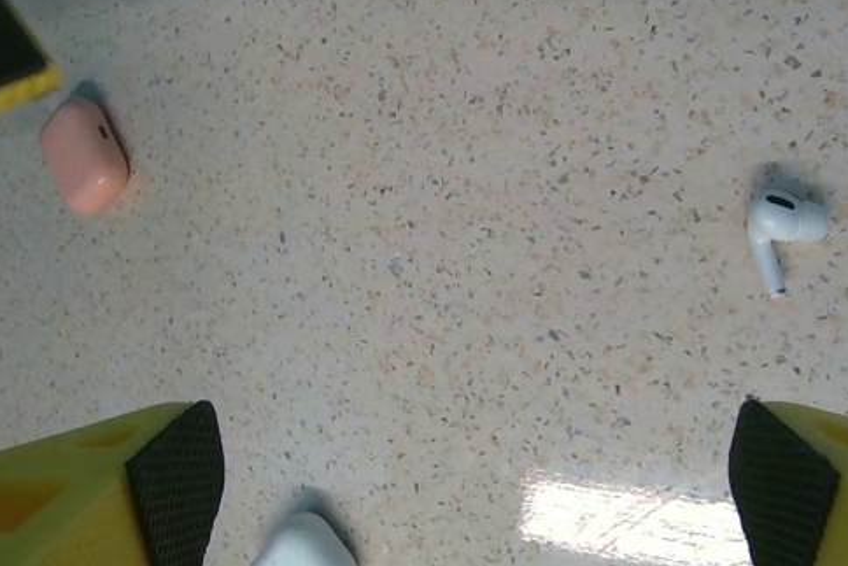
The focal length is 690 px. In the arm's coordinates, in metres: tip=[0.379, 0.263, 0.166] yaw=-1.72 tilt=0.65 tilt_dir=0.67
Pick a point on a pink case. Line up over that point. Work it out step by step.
Pink case: pixel (79, 144)
Spot straight below the gripper: (697, 270)
Gap right in the image ≈ -0.309 m
Gap up in the image ≈ 0.048 m
Image right, in the arm's axes = (cos(yaw), sin(yaw)) = (cos(-1.72), sin(-1.72)) = (-0.149, -0.989)
Image up, in the arm's axes = (-sin(yaw), cos(yaw)) = (0.989, -0.149)
Move = gap right * image right + gap up * image up = -0.309 * (-0.149, -0.989) + 0.048 * (0.989, -0.149) = (0.094, 0.298) m
Goal = tip + move = (0.379, 0.263) + (0.094, 0.298) = (0.473, 0.561) m
Length of the move = sqrt(0.094^2 + 0.298^2) = 0.312 m
Lined up already (within 0.02 m)? 0.312 >= 0.02, so no
